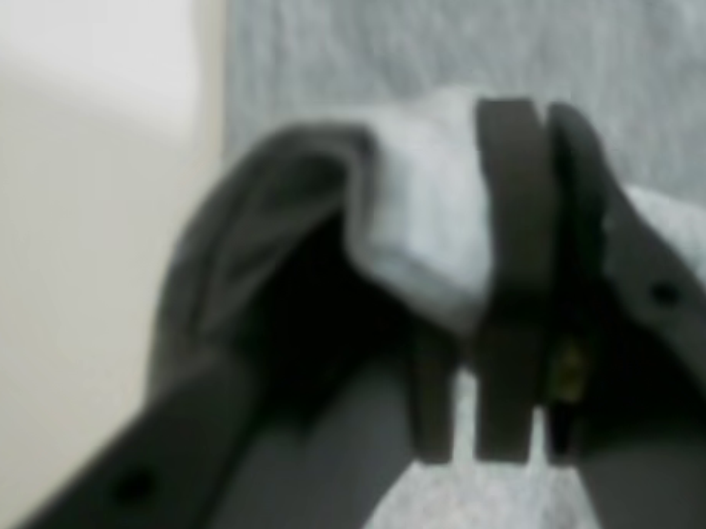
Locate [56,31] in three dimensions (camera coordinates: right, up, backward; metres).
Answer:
(-0.078, 0.063, -0.236)

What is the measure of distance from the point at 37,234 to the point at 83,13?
6.2 centimetres

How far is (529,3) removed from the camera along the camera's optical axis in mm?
229

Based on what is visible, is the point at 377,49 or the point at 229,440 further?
the point at 377,49

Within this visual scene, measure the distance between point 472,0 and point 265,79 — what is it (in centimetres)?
6.2

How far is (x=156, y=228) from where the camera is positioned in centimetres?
22.1

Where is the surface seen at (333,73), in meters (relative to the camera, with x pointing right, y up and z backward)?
(-0.005, 0.052, -0.227)

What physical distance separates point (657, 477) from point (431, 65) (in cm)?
16.5

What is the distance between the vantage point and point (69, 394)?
21.3cm

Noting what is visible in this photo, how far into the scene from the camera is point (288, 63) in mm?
229

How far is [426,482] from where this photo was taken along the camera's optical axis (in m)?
0.20

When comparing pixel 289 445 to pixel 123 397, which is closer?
pixel 289 445

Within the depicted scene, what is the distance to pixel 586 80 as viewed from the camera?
222mm

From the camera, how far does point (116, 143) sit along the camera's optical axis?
0.745 ft

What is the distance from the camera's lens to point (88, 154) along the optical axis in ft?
0.74

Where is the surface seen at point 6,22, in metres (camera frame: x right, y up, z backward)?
(-0.091, 0.065, -0.238)

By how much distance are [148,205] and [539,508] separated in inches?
4.84

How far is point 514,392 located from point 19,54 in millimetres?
189

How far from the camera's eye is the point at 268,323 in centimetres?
8.5

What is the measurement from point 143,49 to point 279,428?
180 millimetres
